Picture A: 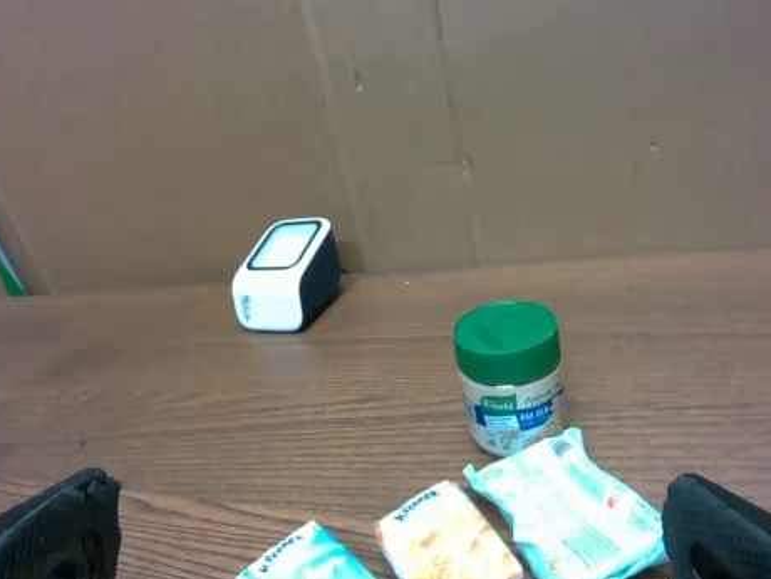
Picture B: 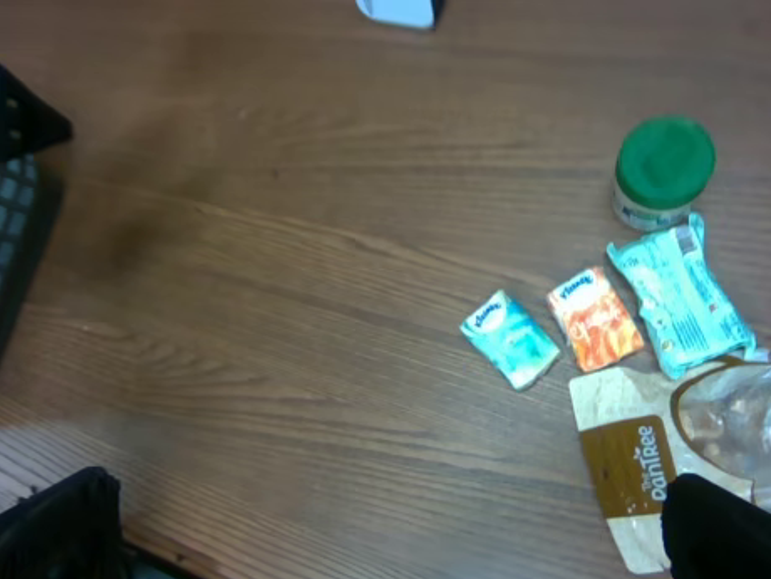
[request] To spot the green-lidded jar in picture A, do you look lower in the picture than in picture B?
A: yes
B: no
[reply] A
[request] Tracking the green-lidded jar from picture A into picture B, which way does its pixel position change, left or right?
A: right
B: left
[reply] A
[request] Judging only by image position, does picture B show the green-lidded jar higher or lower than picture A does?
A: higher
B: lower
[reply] A
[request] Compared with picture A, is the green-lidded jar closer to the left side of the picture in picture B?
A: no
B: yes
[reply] A
